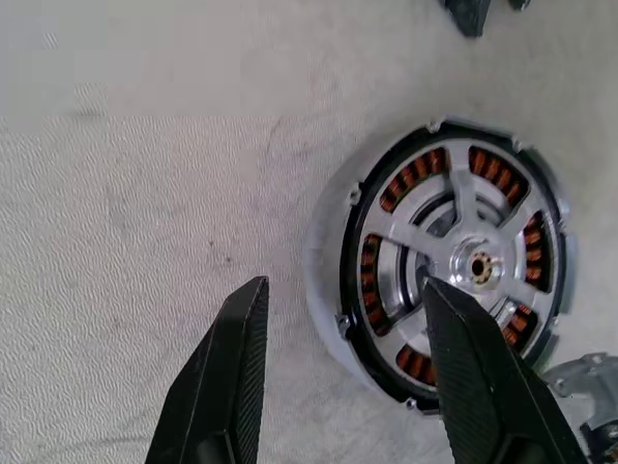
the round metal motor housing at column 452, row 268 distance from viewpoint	13.9 centimetres.
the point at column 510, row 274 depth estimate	14.5 centimetres.
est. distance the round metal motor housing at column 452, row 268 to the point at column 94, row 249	11.6 centimetres.
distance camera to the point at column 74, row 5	12.2 centimetres.
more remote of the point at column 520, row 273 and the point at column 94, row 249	The point at column 520, row 273.
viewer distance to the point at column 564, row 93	19.5 centimetres.
